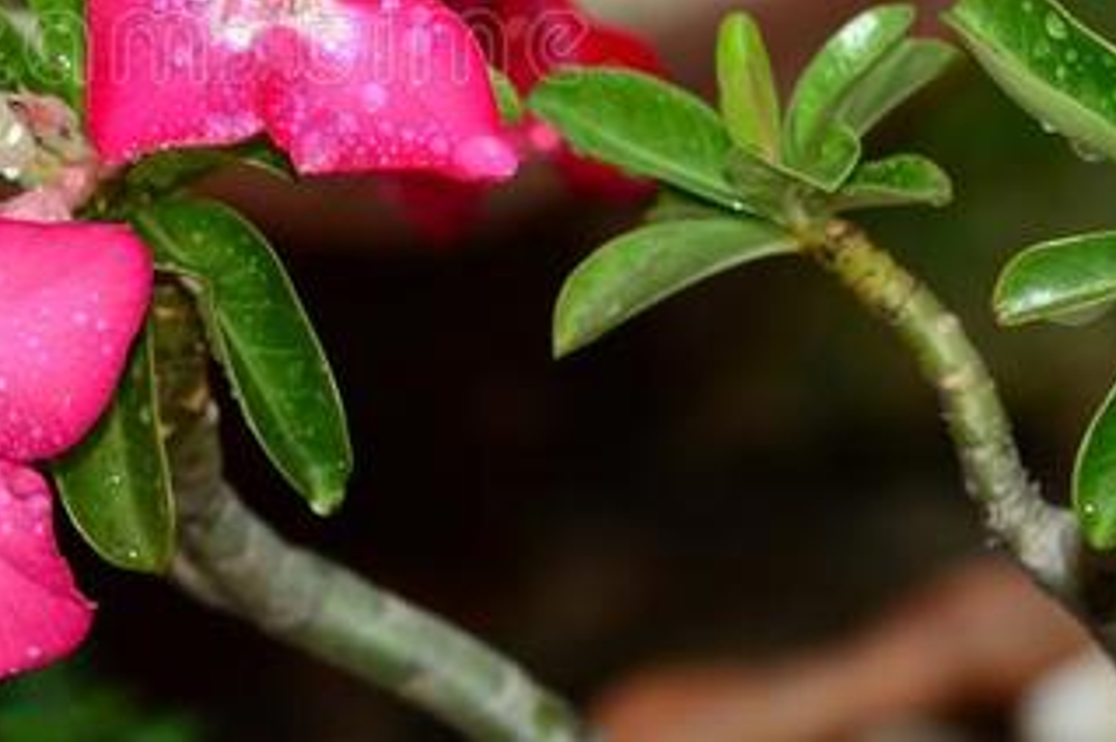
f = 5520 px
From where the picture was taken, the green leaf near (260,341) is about 53 centimeters away.
